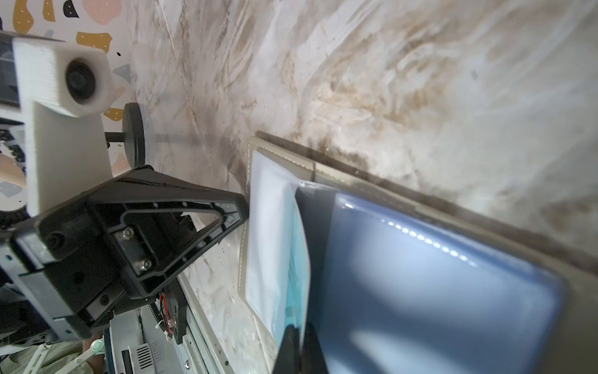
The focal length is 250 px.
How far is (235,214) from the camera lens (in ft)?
0.48

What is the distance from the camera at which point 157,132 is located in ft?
1.12

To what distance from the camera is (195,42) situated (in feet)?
0.68

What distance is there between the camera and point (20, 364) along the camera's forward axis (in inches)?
38.47

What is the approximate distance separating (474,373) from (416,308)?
1.8 centimetres

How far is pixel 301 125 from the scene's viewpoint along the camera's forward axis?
11.5cm

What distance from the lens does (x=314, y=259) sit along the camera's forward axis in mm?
108

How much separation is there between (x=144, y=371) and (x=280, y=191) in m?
0.66

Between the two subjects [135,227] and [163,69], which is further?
[163,69]

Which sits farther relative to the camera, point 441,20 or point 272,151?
point 272,151

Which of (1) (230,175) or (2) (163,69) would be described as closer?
(1) (230,175)

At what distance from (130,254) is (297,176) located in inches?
4.29

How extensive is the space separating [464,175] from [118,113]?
0.65 meters

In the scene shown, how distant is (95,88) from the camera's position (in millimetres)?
141

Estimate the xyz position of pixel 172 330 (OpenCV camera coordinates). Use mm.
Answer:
(-167, 177, 328)

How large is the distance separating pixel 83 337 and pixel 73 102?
11.4 cm

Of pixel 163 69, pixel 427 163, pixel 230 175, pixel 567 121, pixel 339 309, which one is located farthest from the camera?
pixel 163 69

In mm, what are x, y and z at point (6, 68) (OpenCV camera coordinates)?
(-133, -50, 116)

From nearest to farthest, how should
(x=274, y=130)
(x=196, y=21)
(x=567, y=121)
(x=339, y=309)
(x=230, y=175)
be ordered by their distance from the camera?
(x=567, y=121), (x=339, y=309), (x=274, y=130), (x=230, y=175), (x=196, y=21)

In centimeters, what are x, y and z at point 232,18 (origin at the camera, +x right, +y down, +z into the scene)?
(-4.1, -9.6, 15.7)

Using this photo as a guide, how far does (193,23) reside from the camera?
20.7 centimetres

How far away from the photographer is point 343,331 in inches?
3.84

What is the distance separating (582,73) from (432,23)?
0.04 meters
